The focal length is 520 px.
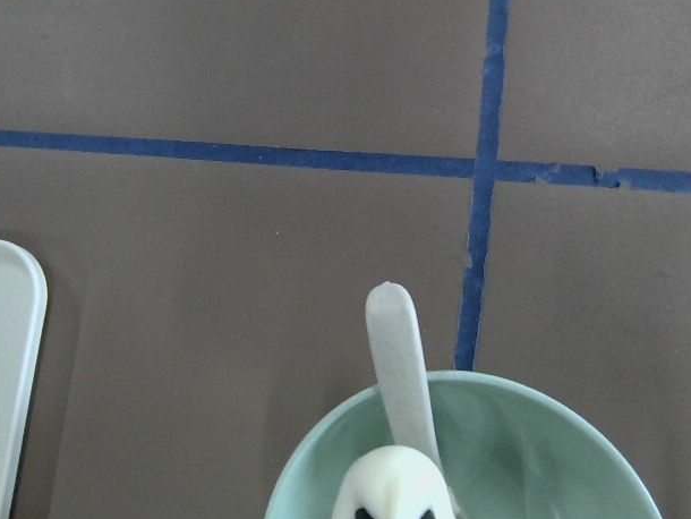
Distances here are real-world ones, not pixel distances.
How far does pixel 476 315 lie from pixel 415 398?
6.5 centimetres

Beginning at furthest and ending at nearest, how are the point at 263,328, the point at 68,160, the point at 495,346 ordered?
the point at 68,160, the point at 263,328, the point at 495,346

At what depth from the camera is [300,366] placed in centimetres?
25.2

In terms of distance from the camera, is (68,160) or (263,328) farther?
(68,160)

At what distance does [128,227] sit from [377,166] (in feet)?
0.454

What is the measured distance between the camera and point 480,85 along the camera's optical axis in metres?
0.255

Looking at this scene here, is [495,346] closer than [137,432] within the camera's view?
Yes

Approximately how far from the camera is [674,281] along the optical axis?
0.223 meters

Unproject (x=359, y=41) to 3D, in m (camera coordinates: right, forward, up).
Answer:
(0.007, 0.272, 0.114)

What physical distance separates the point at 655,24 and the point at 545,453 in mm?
201

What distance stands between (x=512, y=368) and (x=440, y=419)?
4.3 cm

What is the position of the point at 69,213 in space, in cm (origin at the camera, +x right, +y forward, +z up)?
(-15.4, 29.3, 2.6)

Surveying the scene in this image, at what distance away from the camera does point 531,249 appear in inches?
9.36

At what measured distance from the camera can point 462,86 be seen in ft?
0.843

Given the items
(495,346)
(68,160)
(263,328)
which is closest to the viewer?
(495,346)

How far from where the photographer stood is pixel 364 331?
9.75 inches

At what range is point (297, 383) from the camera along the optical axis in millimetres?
251

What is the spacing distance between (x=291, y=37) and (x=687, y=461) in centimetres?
27.2

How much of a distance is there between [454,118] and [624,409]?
0.496 feet

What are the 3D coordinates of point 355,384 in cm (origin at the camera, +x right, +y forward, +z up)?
(0.5, 24.5, -5.8)

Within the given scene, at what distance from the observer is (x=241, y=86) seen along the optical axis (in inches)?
11.15

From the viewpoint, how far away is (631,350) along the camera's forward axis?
0.223m

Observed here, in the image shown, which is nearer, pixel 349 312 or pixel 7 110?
pixel 349 312
